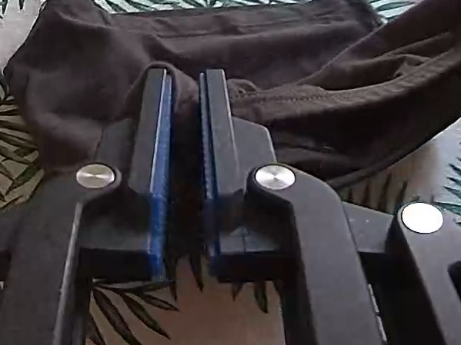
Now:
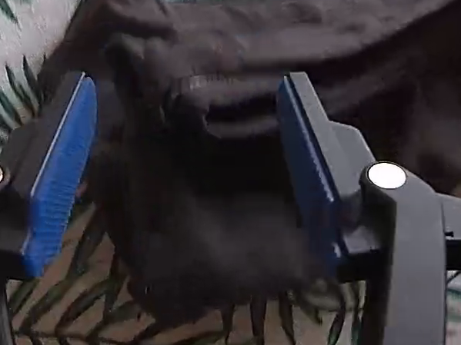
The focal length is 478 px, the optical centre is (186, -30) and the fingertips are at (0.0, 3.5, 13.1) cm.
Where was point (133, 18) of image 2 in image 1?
[78, 25]
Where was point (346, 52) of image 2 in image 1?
[263, 56]
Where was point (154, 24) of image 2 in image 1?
[95, 30]
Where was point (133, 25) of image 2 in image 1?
[78, 30]
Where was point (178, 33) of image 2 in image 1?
[116, 37]
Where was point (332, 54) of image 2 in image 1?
[250, 58]
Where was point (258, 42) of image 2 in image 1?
[182, 46]
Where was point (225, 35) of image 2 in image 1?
[155, 40]
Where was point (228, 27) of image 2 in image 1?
[158, 33]
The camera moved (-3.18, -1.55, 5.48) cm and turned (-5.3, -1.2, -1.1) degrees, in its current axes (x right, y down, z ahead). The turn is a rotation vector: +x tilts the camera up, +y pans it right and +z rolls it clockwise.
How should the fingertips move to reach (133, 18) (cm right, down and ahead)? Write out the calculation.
In image 1: (78, 25)
Lens distortion: too large to triangulate
Estimated depth ≈ 19.5 cm
Right of the camera = (x - centre x) · depth / focal length = (133 - 186) · 19.5 / 478 = -2.2 cm
Down from the camera = (y - centre y) · depth / focal length = (18 - (-30)) · 19.5 / 478 = 2.0 cm
From the fingertips = (right, down, depth) - fingertips = (-2.2, 2.0, 19.5) - (0.0, 3.5, 13.1) = (-2.2, -1.5, 6.4) cm
Would the fingertips close on that exact spot? no
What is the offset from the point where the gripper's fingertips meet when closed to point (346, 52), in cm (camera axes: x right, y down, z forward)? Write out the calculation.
In image 1: (263, 56)
Lens distortion: too large to triangulate
Estimated depth ≈ 18.7 cm
Right of the camera ≈ 6.6 cm
Down from the camera ≈ 3.4 cm
From the fingertips = (right, down, depth) - fingertips = (6.6, 3.4, 18.7) - (0.0, 3.5, 13.1) = (6.6, -0.1, 5.6) cm
Would the fingertips close on that exact spot? no
